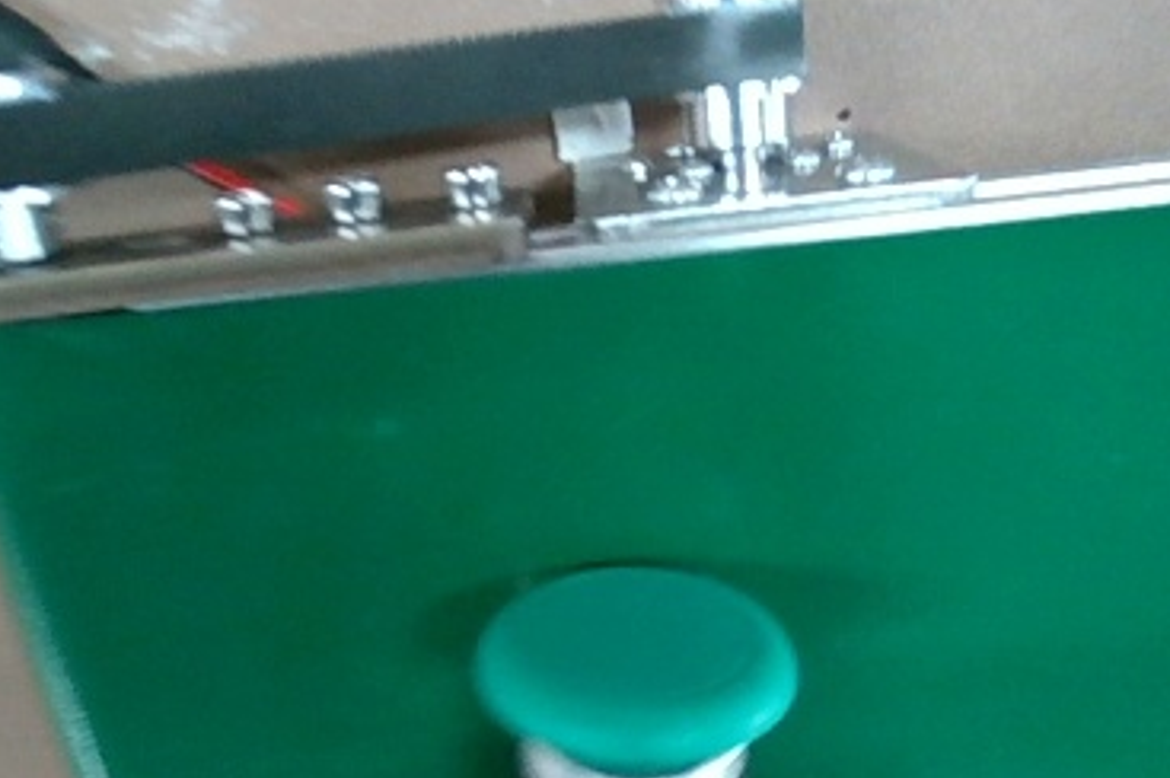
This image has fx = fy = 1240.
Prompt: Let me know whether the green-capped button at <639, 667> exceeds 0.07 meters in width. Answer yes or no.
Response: no

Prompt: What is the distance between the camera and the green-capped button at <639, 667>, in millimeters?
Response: 159

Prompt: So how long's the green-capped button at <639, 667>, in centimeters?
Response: 4.2

